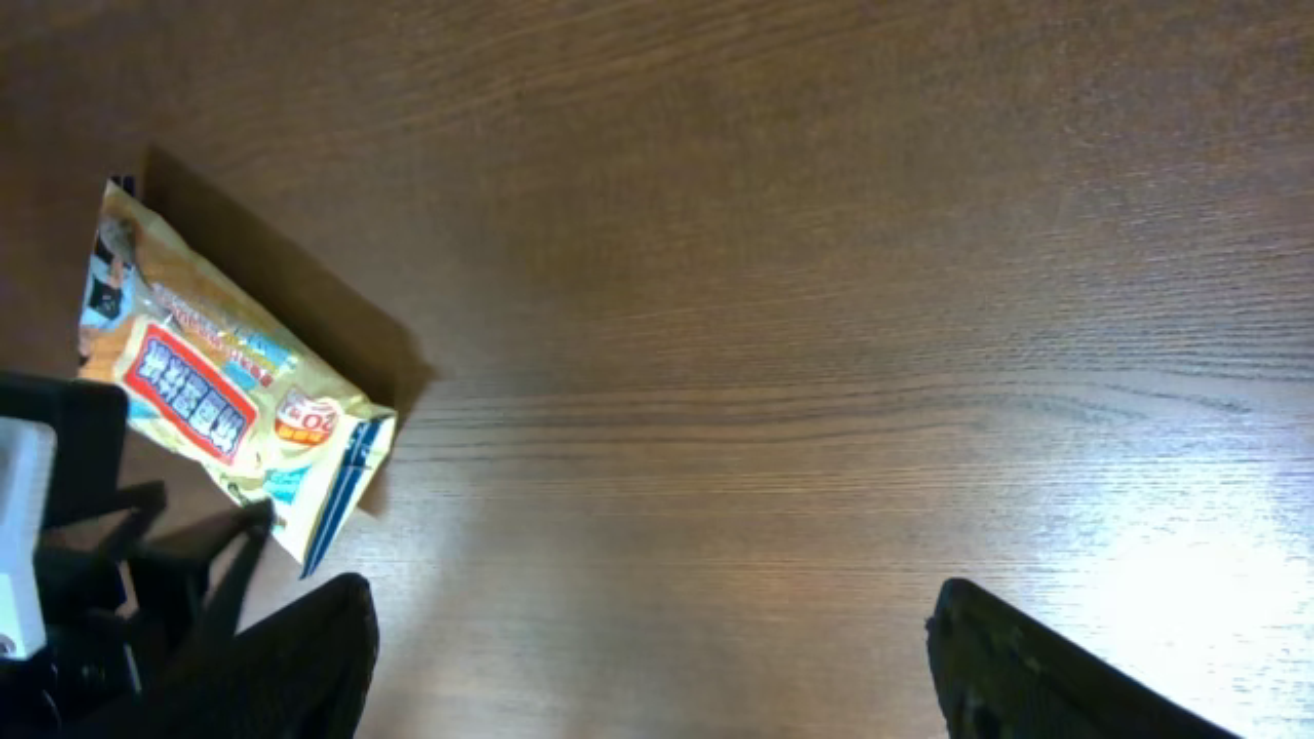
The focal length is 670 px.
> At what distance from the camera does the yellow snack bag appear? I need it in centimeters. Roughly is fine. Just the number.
35
